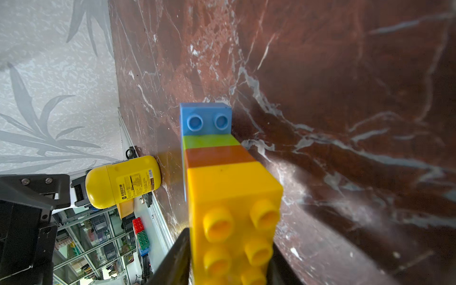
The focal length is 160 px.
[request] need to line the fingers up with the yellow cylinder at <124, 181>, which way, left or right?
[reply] left
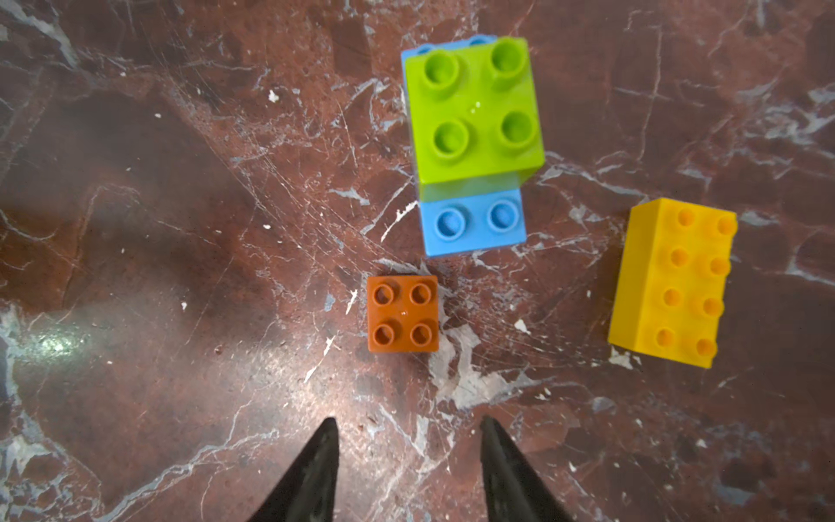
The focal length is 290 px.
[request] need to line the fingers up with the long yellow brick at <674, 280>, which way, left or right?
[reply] right
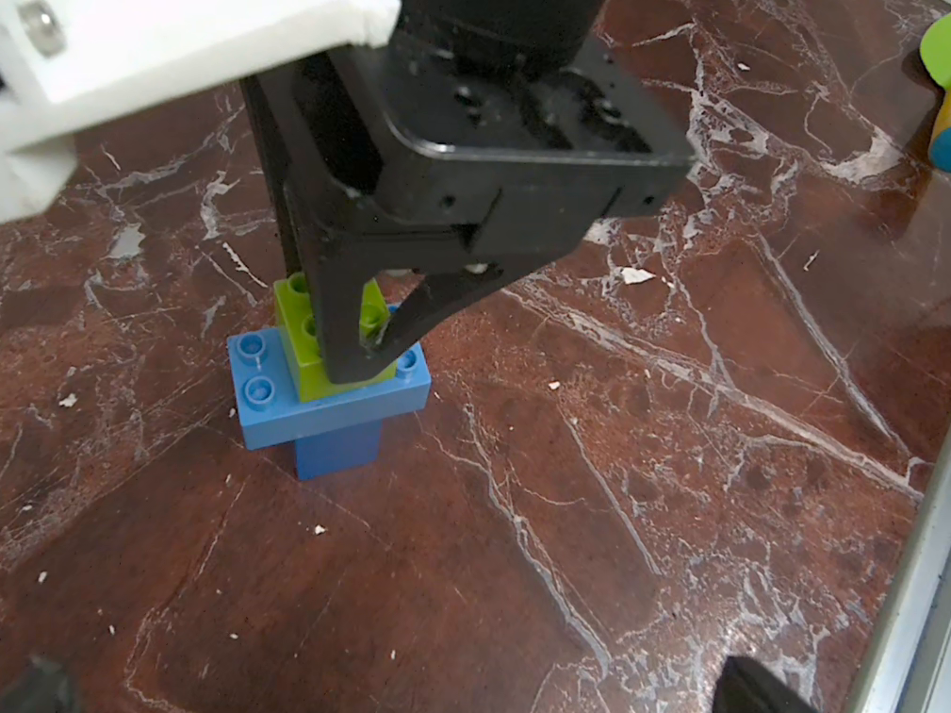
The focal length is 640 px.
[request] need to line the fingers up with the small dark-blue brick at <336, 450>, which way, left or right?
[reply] left
